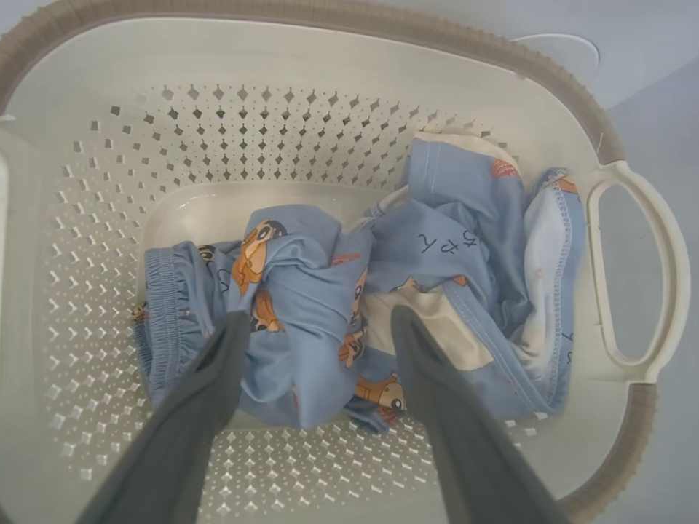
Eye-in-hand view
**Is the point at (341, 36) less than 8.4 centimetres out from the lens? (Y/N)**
N

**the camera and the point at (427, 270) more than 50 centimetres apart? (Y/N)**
N

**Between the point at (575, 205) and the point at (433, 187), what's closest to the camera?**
the point at (575, 205)

